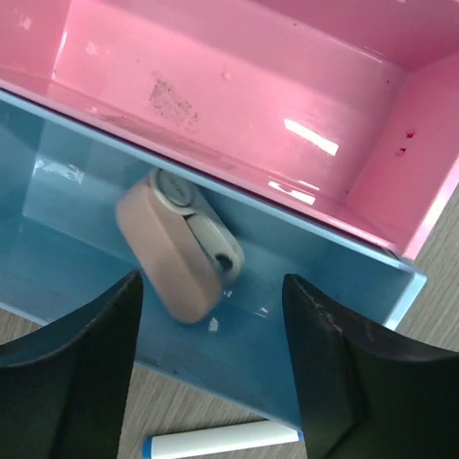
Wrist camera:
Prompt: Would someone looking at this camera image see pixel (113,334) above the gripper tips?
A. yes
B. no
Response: B.

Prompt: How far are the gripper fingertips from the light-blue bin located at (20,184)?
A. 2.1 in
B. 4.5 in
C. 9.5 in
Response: B.

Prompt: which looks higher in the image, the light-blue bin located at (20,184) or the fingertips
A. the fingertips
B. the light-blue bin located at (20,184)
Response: B.

